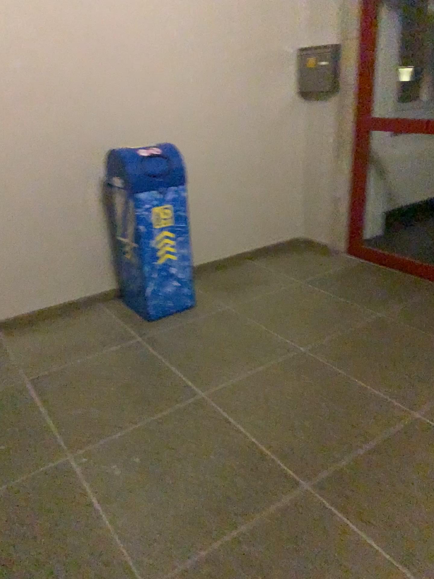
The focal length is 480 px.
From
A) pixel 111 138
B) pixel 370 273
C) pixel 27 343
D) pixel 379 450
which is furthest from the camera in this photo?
pixel 370 273

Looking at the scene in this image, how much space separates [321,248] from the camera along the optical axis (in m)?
4.21

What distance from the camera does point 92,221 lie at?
3273 millimetres

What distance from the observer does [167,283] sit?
3.17m

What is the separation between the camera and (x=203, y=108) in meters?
3.48

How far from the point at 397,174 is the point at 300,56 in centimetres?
129

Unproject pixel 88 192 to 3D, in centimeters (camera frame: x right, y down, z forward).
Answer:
(-86, -61, 321)

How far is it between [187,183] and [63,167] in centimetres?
93

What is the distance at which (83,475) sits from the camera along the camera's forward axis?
193cm

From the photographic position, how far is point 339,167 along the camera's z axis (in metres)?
3.98

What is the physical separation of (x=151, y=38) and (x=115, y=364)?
2.14 meters

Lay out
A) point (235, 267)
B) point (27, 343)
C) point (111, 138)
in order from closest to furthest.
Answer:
point (27, 343) < point (111, 138) < point (235, 267)

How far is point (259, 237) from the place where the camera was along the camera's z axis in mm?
4055

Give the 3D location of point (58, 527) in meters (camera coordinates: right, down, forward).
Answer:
(-0.56, 0.87, 1.71)

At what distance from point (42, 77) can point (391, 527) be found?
2.90m

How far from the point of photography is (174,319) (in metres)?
3.15

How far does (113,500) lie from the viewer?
180 centimetres

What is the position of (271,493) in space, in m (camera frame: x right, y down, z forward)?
(0.20, 0.78, 1.78)

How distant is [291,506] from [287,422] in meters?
0.46

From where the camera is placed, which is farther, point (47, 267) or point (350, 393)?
point (47, 267)

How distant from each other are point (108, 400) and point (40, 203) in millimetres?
1427

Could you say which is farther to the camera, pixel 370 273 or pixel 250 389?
pixel 370 273

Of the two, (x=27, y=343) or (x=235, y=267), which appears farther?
(x=235, y=267)
